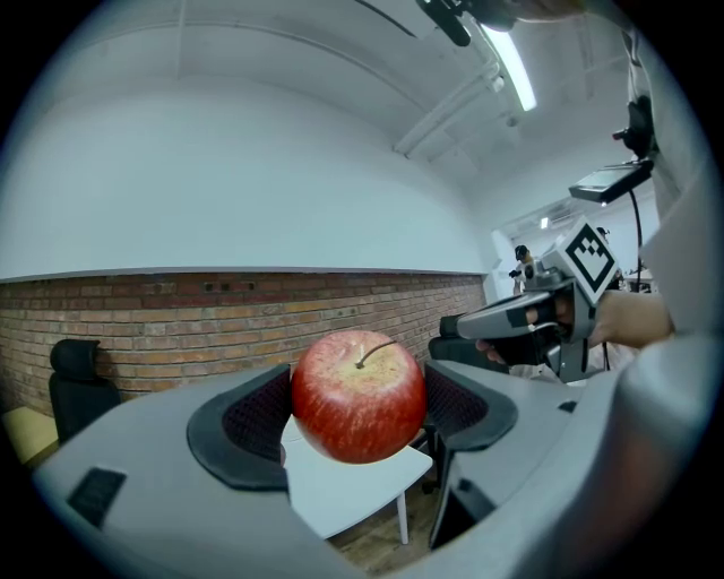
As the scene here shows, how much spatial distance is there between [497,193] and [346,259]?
3053mm

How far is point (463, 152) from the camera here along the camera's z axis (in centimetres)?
191.4

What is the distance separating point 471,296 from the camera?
6.707ft

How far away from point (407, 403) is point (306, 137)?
1387 mm

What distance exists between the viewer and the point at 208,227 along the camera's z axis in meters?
0.524

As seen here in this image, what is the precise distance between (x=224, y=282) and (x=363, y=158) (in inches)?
51.07

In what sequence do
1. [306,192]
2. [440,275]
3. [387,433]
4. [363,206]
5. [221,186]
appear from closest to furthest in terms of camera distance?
[387,433], [221,186], [306,192], [363,206], [440,275]

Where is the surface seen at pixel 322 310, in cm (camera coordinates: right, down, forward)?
(-20.1, 12.6, 88.8)

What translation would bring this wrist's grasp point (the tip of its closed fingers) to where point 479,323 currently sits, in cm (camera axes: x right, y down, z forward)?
(11.7, -1.4, 4.7)

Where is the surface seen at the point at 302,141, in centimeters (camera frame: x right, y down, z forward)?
(-37.3, -93.1, 86.9)

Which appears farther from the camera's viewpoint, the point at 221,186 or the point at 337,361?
the point at 221,186

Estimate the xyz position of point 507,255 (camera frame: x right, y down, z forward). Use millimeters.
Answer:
(3169, -690, 3004)

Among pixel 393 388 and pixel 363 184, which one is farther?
pixel 363 184

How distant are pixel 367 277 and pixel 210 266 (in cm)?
84.0

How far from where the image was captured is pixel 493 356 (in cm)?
18.0

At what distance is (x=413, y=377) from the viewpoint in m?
0.074

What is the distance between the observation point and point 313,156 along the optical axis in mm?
897

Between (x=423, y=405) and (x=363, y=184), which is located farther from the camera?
(x=363, y=184)

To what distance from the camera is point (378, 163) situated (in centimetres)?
127.6

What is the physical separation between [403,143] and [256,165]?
1.532 meters

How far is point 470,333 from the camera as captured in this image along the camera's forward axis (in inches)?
6.51

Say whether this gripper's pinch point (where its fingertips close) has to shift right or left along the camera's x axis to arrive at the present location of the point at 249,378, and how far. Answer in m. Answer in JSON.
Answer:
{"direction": "left", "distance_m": 0.054}

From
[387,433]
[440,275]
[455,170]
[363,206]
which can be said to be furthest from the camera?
[455,170]

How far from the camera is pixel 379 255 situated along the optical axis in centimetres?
102.5

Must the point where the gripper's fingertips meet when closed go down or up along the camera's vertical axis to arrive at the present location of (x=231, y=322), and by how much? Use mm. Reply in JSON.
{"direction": "down", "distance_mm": 103}

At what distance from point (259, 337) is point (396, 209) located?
1.240 m

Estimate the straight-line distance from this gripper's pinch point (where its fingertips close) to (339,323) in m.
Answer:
0.840
